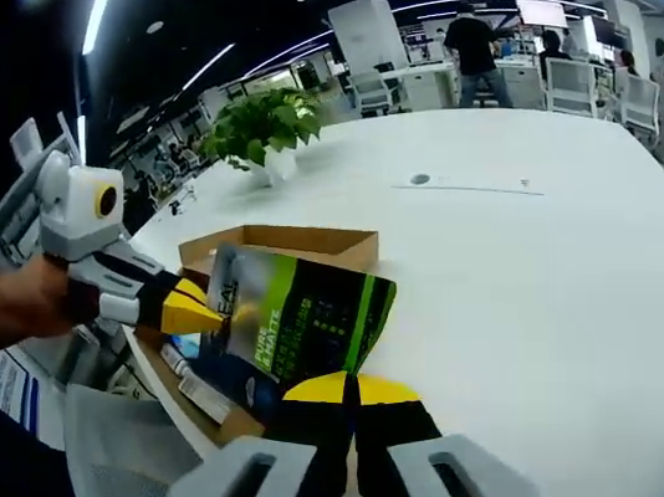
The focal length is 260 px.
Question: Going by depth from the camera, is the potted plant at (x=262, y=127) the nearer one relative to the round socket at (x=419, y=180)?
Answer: no

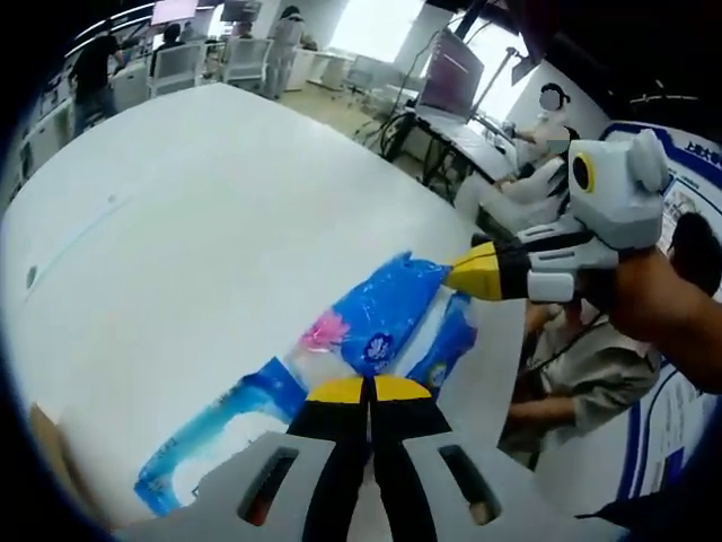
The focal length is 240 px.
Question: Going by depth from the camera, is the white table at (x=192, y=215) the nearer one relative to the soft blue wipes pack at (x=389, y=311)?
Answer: no

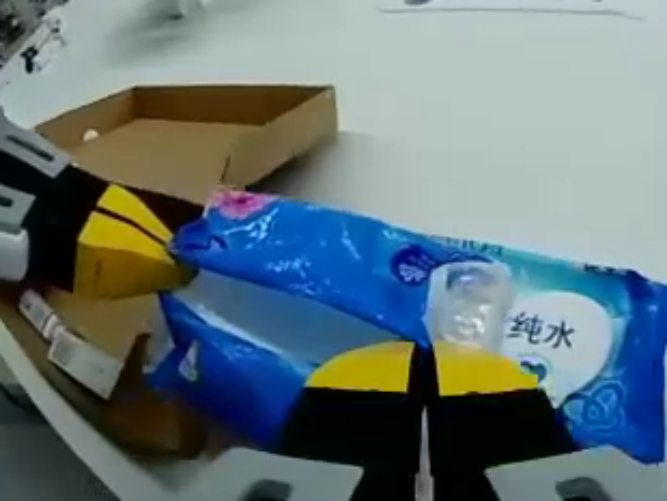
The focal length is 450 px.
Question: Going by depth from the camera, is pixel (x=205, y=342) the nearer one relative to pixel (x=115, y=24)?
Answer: yes

